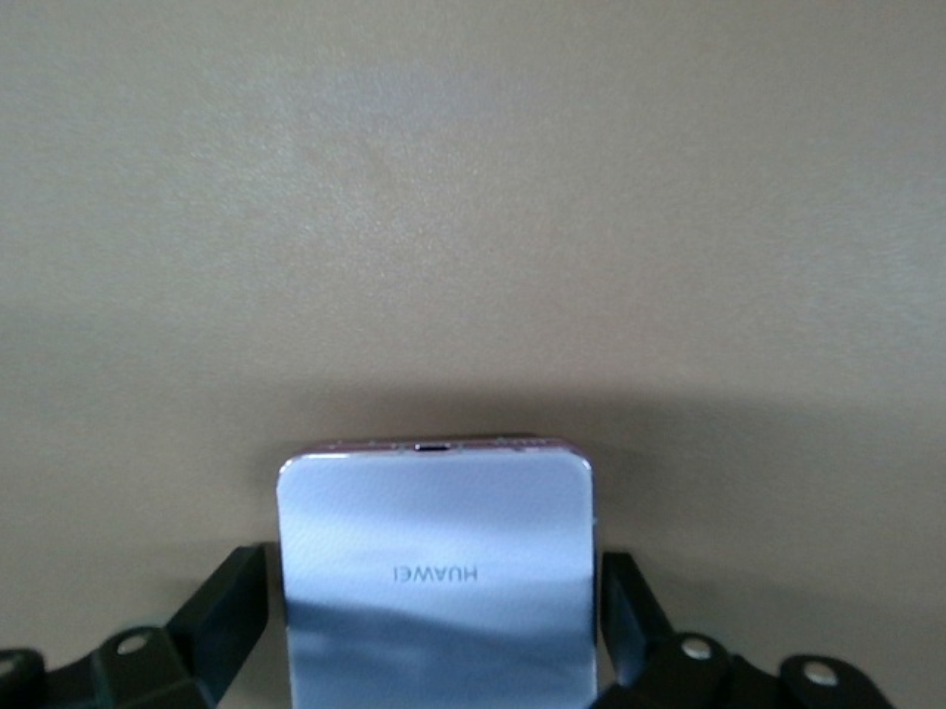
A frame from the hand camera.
**fingertips to the squarish pale lavender-white phone at pixel (439, 578) under 5.8 cm?**
yep

